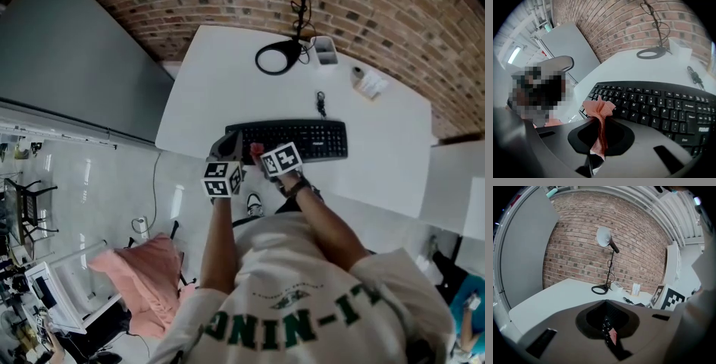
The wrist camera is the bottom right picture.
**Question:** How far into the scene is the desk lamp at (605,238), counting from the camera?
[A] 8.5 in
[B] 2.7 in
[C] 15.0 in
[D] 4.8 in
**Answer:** [C]

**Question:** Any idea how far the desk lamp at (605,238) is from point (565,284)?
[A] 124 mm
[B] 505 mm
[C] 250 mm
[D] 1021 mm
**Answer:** [B]

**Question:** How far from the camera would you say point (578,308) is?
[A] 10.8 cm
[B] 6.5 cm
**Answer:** [B]

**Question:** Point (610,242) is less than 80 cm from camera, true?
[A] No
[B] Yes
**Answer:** [B]

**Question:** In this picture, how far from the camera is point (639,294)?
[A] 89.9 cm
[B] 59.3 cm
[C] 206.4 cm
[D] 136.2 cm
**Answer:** [B]

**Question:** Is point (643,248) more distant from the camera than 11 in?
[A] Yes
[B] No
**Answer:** [A]

